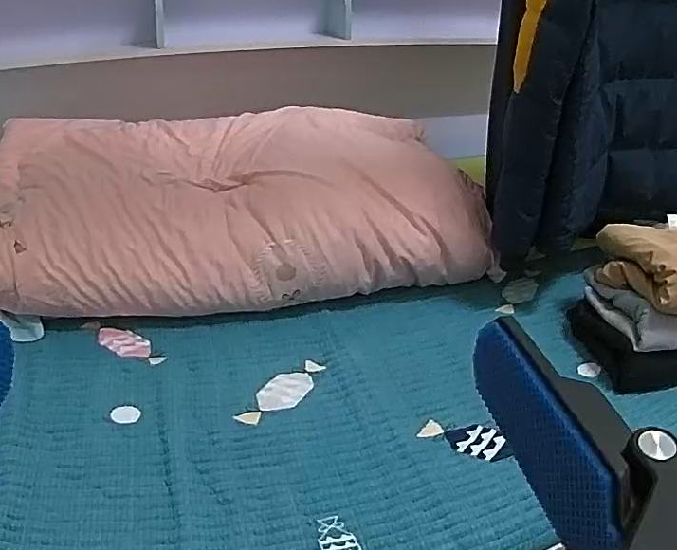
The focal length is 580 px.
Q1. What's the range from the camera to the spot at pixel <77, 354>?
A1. The camera is 0.89 m from the spot at pixel <77, 354>.

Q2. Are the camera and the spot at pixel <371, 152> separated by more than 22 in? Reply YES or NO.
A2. YES.

